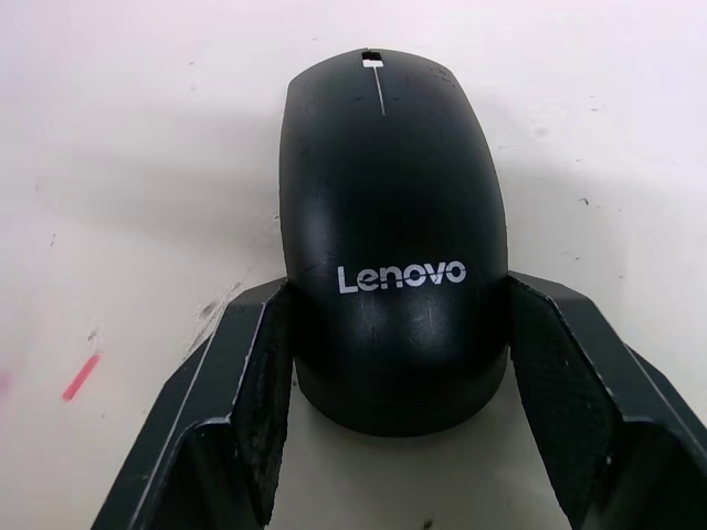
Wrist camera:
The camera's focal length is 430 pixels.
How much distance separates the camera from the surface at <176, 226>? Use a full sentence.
The surface at <176, 226> appears at a camera distance of 12.4 cm.
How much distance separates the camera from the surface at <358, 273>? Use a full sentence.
The surface at <358, 273> appears at a camera distance of 8.5 cm.
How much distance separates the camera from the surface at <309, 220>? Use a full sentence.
The surface at <309, 220> appears at a camera distance of 9.4 cm.
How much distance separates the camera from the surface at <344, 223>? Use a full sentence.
The surface at <344, 223> appears at a camera distance of 8.9 cm.
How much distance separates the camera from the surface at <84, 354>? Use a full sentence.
The surface at <84, 354> appears at a camera distance of 10.4 cm.
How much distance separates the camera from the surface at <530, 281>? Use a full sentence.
The surface at <530, 281> appears at a camera distance of 8.7 cm.
